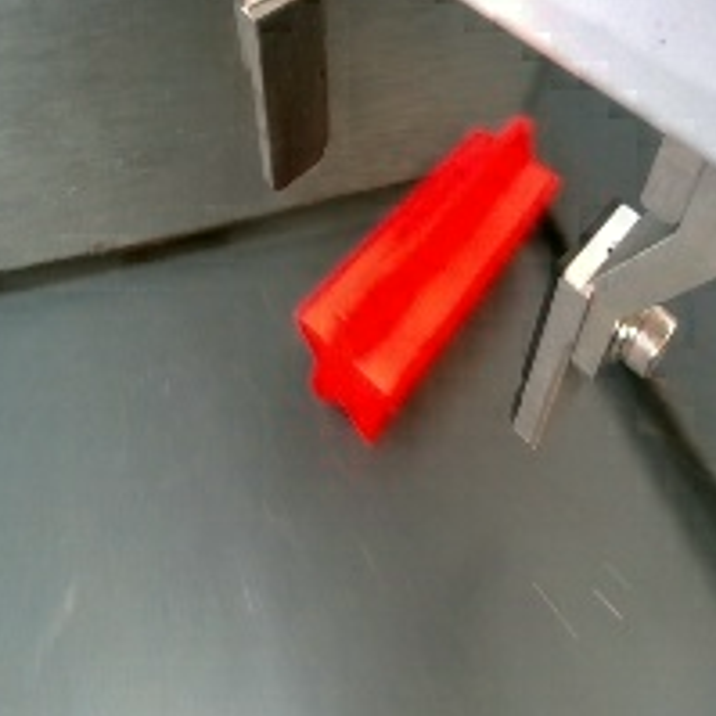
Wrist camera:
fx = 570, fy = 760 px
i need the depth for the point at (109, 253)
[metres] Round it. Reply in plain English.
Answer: The point at (109, 253) lies at roughly 0.19 metres from the camera.
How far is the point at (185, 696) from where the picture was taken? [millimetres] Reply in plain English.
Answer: In this image, the depth of the point at (185, 696) is roughly 130 millimetres.
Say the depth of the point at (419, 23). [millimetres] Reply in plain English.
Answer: The point at (419, 23) sits 212 millimetres from the camera.
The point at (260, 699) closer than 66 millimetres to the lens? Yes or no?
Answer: No
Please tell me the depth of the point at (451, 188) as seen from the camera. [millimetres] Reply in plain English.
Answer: In this image, the depth of the point at (451, 188) is roughly 185 millimetres.
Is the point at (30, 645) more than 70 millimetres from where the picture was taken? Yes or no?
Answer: Yes
